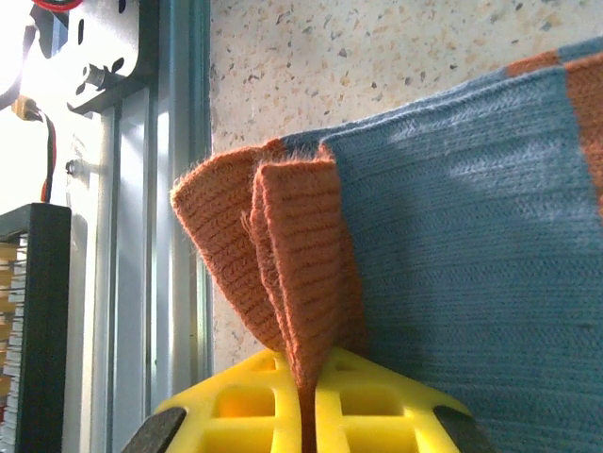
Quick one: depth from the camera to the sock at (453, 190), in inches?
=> 3.5
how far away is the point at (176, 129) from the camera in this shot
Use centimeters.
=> 16.5
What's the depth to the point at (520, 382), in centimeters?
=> 7.7
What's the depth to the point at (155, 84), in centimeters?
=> 17.6
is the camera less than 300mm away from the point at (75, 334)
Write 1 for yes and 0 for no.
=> 1
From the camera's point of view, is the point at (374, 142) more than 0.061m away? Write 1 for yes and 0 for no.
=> 1
